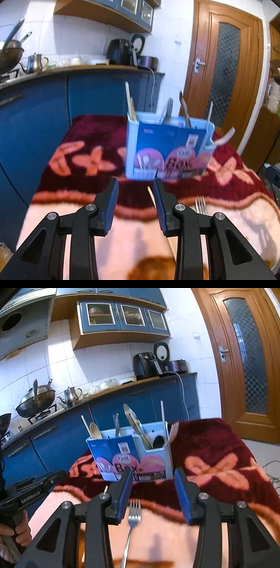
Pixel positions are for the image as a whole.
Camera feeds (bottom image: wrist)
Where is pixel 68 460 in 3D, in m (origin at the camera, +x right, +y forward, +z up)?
(-0.410, 0.653, -0.176)

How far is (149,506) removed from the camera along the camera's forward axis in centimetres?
21.3

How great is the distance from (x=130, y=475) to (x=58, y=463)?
0.693m

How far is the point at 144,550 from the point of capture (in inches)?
5.19

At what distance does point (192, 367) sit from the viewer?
1360mm

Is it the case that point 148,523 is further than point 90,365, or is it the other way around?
point 90,365

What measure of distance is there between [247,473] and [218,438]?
167 mm

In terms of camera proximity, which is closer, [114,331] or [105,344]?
[114,331]

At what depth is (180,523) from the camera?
0.163 m

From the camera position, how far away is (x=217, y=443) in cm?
33.0

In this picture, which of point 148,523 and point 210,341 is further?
point 210,341

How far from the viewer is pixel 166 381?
1.084 metres

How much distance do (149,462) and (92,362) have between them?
4.082 feet

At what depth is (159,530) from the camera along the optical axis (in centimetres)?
16.2

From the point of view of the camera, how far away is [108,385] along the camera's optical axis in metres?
1.076

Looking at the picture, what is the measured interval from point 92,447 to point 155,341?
1702 mm

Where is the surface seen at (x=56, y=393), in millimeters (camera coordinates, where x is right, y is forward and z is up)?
(-746, 973, 319)
